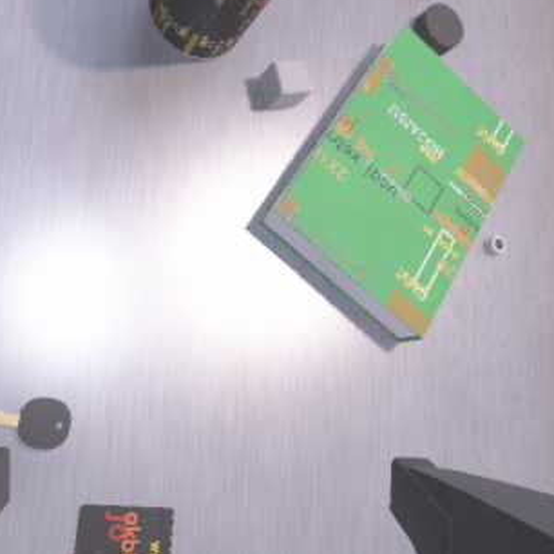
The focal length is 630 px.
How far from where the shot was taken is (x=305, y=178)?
41.0 cm

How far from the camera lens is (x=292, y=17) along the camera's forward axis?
0.461m

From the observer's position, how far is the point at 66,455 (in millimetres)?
333

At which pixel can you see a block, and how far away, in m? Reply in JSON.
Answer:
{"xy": [285, 84], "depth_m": 0.418}

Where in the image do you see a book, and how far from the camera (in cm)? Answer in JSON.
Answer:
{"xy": [397, 187], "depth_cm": 44.3}

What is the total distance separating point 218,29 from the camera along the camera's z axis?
0.384 meters

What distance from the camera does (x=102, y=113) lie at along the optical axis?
38.0cm

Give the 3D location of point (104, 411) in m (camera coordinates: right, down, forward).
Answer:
(-0.097, 0.076, 0.347)

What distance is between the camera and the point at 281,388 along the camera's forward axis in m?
0.401

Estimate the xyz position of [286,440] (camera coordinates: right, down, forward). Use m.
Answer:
(0.005, 0.102, 0.396)

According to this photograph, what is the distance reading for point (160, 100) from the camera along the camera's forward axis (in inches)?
15.73

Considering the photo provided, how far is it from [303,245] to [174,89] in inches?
5.16

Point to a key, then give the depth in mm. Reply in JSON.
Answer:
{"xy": [29, 420], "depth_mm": 324}

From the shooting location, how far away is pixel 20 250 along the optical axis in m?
0.342
